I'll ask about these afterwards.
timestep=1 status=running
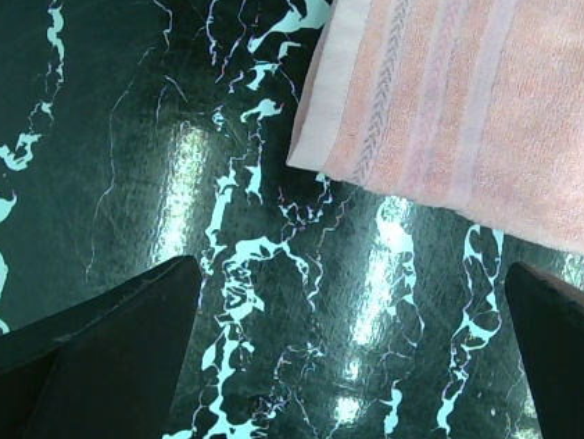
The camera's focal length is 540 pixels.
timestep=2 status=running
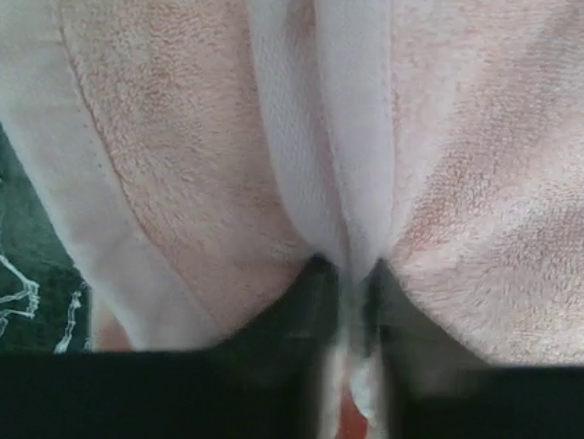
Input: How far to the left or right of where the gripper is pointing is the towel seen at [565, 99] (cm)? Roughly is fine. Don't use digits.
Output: Six centimetres to the right.
